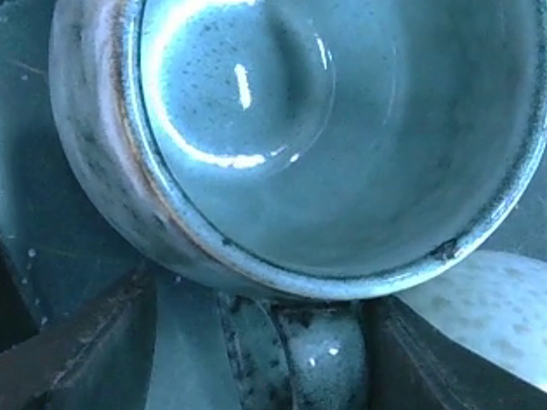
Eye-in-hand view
> Which of pixel <195, 303> or pixel <441, 224> is the shorter distance from the camera?
A. pixel <195, 303>
B. pixel <441, 224>
B
> Which of pixel <542, 376> or pixel <209, 259> is the shorter distance from the camera?
A. pixel <542, 376>
B. pixel <209, 259>
B
> Which of pixel <402, 247> or pixel <153, 79> is the shorter distance from the camera?
A. pixel <402, 247>
B. pixel <153, 79>
A
> Measure the straight-line distance from pixel <542, 376> to pixel <402, 247>.
A. 3.2 inches
B. 1.5 inches
C. 0.7 inches
D. 0.4 inches
B
> what depth is pixel <325, 219> at
A. 11.2 inches
B. 6.4 inches
B
